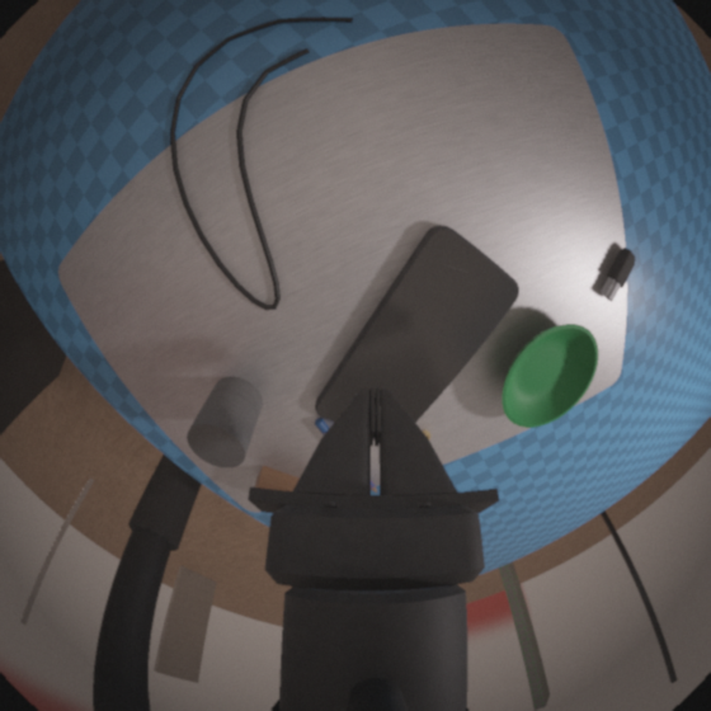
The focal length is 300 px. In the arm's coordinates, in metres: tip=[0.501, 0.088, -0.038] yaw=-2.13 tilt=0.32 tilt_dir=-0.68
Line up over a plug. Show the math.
Plug: at (618, 273)
Where the gripper would land: (368, 353)
Error right in the image ≈ 0.187 m
Error up in the image ≈ 0.073 m
Image right, in the arm's axes = (cos(yaw), sin(yaw)) = (cos(-2.13), sin(-2.13)) = (-0.531, -0.848)
Image up, in the arm's axes = (-sin(yaw), cos(yaw)) = (0.848, -0.531)
Move = error right · image right + error up · image up = 0.187 · (-0.531, -0.848) + 0.073 · (0.848, -0.531) = (-0.037, -0.197) m
New position = tip + move = (0.501, 0.088) + (-0.037, -0.197) = (0.464, -0.109) m
Distance to move = √((-0.037)² + (-0.197)²) = 0.200 m
Lined up before the move (within 0.02 m)? 0.200 ≥ 0.02, so no
